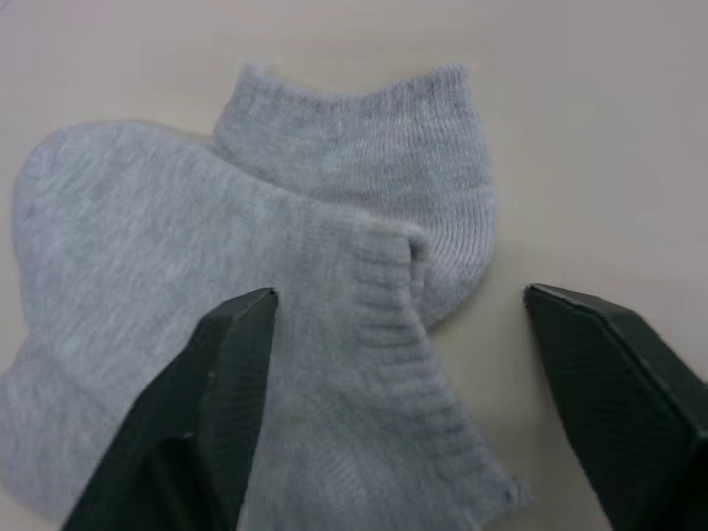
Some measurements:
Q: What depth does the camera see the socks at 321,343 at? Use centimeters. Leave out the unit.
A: 9.6
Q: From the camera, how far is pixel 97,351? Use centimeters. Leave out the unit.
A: 10.9
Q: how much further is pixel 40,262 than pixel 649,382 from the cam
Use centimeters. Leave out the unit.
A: 6.0
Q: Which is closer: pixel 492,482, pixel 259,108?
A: pixel 492,482
